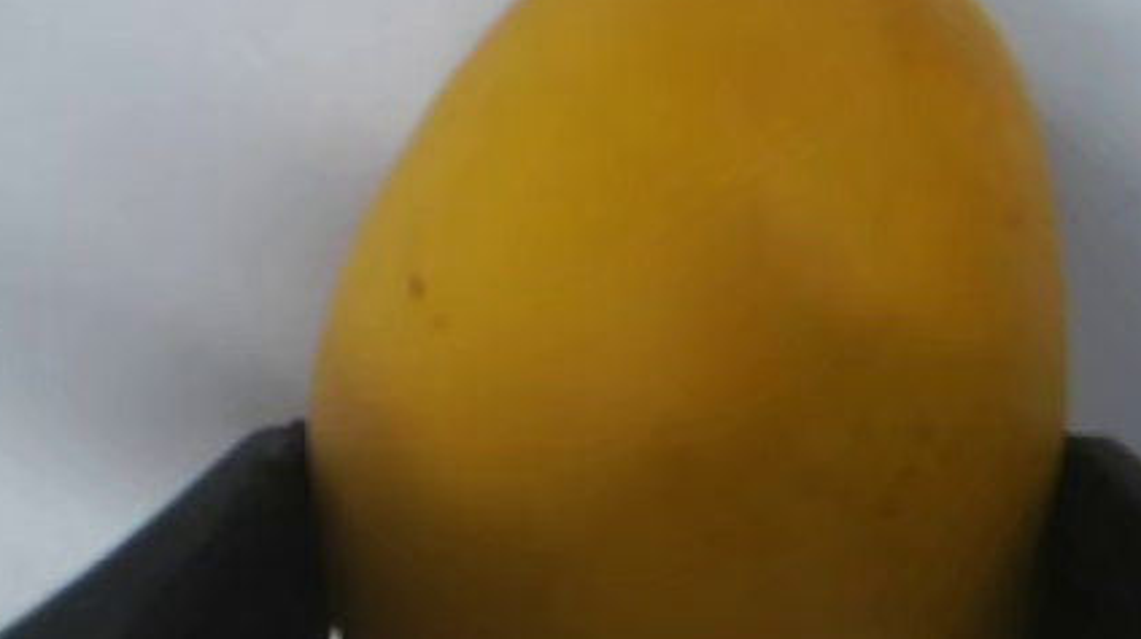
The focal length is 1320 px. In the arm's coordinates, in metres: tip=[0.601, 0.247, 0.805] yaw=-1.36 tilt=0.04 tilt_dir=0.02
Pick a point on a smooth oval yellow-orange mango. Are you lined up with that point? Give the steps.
Smooth oval yellow-orange mango: pixel (705, 386)
Going straight down, the gripper lands at: (675, 526)
Error right in the image: about 0.001 m
Error up in the image: about 0.025 m
Image right, in the arm's axes = (cos(yaw), sin(yaw)) = (cos(-1.36), sin(-1.36)) = (0.209, -0.978)
Image up, in the arm's axes = (-sin(yaw), cos(yaw)) = (0.978, 0.209)
Move = error right * image right + error up * image up = 0.001 * (0.209, -0.978) + 0.025 * (0.978, 0.209) = (0.025, 0.004) m
Target = tip + move = (0.601, 0.247) + (0.025, 0.004) = (0.626, 0.251) m
Distance to move = sqrt(0.025^2 + 0.004^2) = 0.025 m
Lined up (within 0.02 m)? 0.025 >= 0.02, so no
